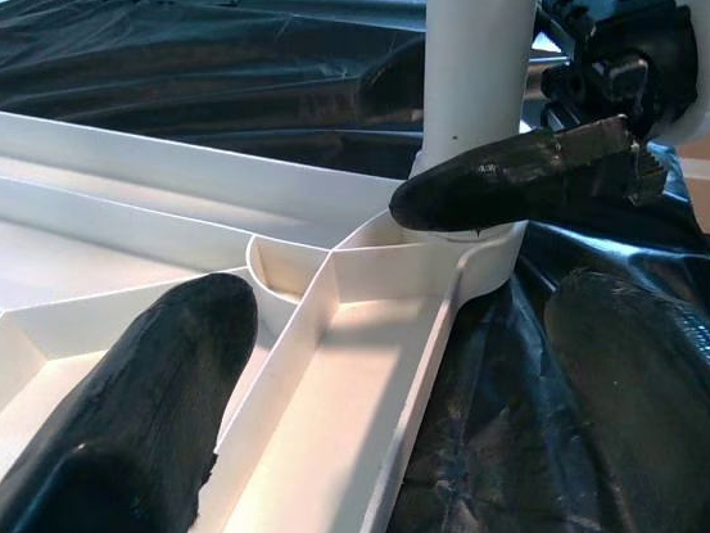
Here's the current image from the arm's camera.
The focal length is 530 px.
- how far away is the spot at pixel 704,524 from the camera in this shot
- 62 mm
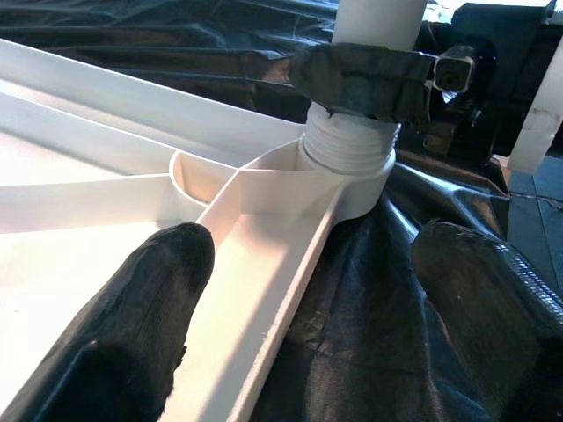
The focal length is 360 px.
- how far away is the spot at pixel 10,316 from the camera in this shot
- 138 mm
